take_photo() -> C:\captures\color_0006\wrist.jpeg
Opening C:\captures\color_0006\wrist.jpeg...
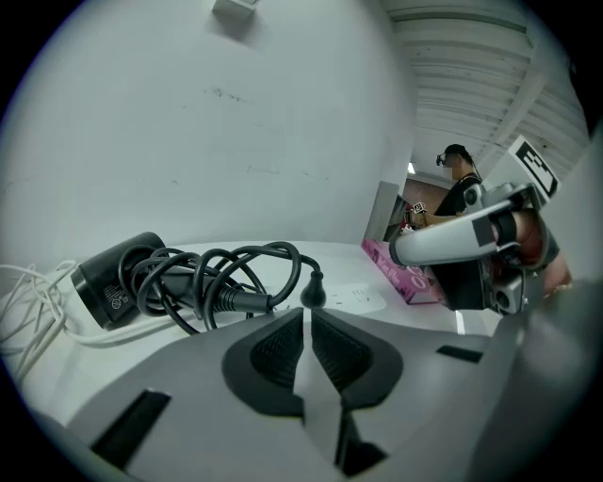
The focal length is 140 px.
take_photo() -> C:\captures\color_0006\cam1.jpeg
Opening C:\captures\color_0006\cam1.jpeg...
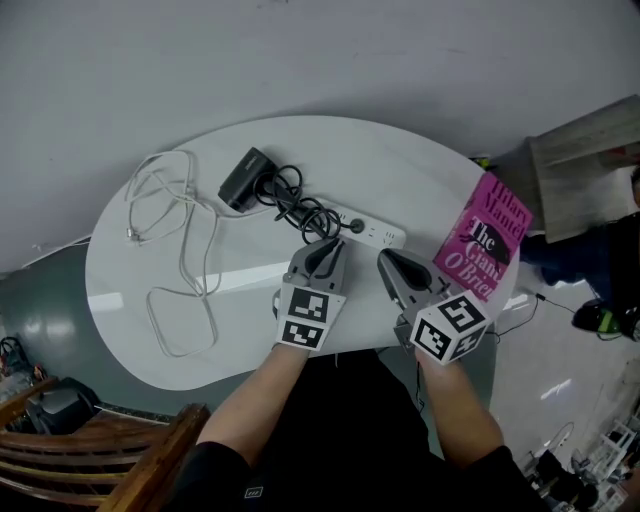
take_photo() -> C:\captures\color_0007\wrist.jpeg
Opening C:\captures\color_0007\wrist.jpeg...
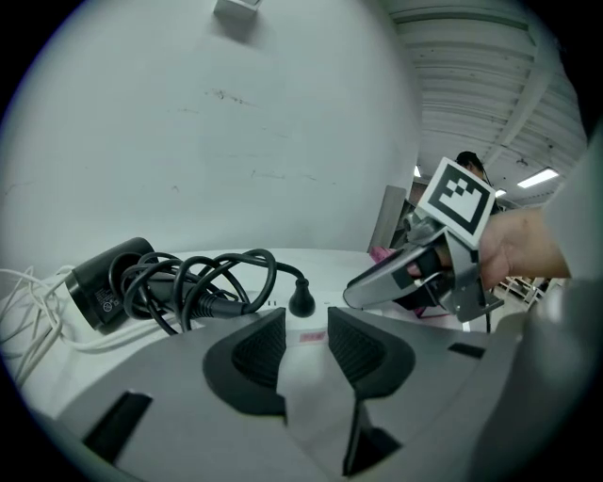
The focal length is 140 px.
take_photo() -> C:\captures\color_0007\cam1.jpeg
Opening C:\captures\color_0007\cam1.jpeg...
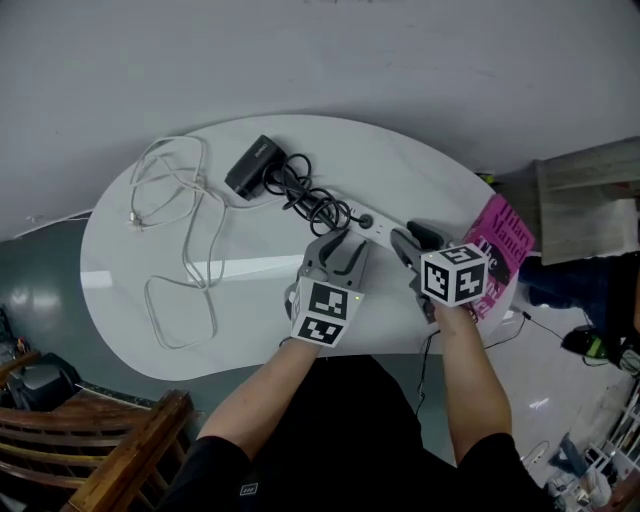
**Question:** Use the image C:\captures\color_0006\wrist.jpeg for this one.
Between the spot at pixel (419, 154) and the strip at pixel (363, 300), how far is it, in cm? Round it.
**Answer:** 437 centimetres

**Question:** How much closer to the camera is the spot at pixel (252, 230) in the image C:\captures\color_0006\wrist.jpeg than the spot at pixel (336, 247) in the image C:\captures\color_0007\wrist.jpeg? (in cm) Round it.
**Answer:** 29 centimetres

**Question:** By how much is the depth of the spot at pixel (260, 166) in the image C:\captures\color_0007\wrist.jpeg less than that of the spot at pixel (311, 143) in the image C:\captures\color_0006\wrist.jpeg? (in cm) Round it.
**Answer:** 8 centimetres

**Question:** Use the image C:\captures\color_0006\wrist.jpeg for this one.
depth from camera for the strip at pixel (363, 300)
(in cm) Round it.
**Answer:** 20 centimetres

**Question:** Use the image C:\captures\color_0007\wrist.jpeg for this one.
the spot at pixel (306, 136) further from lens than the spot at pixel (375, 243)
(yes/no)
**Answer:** No

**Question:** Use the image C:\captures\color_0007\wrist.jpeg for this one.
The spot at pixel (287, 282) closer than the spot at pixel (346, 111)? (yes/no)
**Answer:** Yes

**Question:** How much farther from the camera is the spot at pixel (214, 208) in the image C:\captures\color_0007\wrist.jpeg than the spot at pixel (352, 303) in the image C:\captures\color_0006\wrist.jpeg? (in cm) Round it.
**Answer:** 7 centimetres

